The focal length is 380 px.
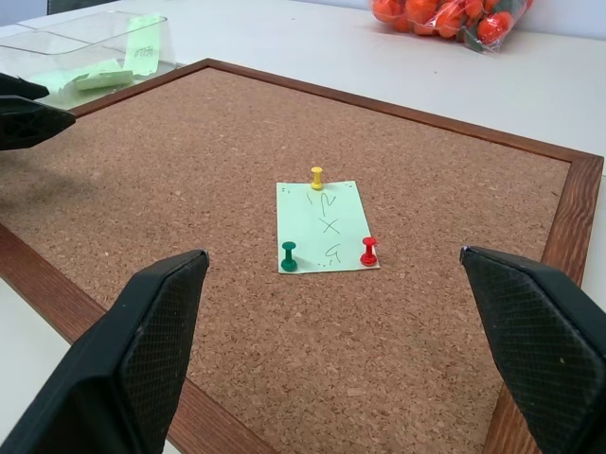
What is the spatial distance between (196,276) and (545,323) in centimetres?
7.7

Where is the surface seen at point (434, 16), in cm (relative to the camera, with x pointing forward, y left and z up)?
(51.7, -19.2, 29.9)

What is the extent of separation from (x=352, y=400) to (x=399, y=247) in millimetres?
87

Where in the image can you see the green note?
[326, 228]

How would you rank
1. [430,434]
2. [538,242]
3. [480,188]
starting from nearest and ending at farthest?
[430,434]
[538,242]
[480,188]

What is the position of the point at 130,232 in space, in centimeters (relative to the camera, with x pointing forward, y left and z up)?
(20.4, 9.3, -0.2)

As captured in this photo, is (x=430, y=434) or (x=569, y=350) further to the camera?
(x=430, y=434)

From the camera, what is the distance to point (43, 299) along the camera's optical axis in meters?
0.169

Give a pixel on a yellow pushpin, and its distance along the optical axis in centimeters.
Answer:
(315,178), 23.1 centimeters

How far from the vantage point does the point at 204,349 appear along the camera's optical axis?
0.151 metres

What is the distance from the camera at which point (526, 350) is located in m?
0.074

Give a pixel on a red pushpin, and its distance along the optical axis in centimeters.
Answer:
(369,252), 18.5 centimeters

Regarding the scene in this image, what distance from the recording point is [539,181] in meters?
0.242

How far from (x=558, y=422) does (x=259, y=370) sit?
0.102 metres

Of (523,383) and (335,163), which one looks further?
(335,163)

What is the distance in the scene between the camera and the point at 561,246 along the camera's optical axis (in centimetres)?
19.3

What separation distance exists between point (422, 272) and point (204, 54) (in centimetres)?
48.0

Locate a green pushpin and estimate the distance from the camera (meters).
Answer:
[288,260], 0.183 meters

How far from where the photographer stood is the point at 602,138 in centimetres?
32.6

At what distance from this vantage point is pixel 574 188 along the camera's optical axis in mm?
233

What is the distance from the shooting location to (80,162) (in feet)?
0.854
